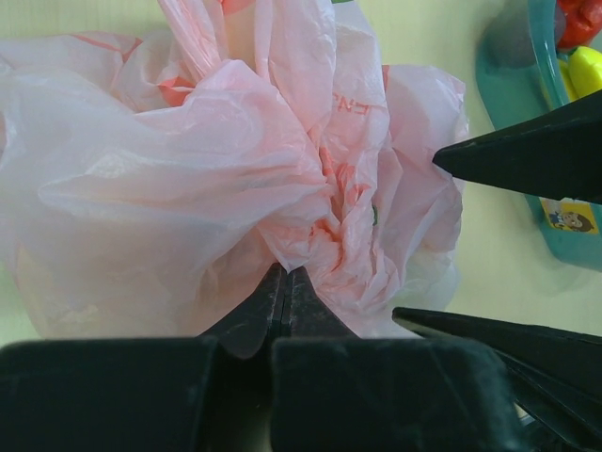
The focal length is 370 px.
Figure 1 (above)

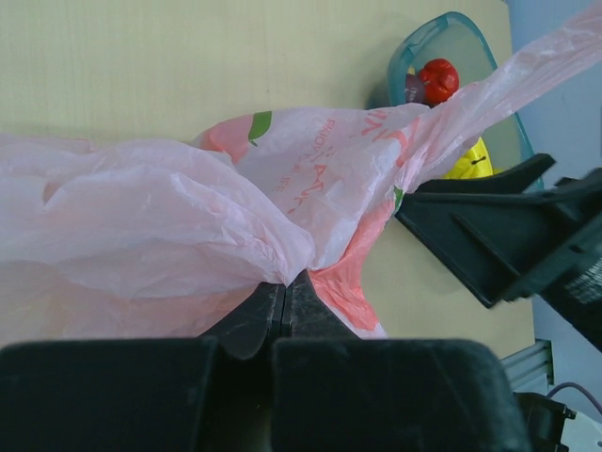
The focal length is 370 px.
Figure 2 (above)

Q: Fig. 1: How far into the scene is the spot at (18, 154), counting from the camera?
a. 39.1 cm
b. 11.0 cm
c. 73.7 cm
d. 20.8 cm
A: b. 11.0 cm
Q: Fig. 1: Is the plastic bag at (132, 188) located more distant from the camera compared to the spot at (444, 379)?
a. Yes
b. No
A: a. Yes
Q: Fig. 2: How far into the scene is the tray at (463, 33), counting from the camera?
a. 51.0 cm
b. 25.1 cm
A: a. 51.0 cm
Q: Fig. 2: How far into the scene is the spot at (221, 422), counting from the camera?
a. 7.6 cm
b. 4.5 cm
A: b. 4.5 cm
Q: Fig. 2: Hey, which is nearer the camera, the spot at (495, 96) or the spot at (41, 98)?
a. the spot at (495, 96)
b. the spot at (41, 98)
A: a. the spot at (495, 96)
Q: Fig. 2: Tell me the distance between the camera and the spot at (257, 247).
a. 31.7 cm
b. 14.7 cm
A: b. 14.7 cm
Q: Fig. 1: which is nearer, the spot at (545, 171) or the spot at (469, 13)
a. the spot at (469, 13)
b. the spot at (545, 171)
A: b. the spot at (545, 171)
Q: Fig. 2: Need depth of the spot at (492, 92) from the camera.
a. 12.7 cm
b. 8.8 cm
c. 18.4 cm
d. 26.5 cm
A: c. 18.4 cm
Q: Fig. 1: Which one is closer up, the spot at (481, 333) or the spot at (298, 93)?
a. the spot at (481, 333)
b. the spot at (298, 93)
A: a. the spot at (481, 333)
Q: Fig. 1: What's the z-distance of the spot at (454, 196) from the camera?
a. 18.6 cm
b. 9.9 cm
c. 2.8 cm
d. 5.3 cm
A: a. 18.6 cm
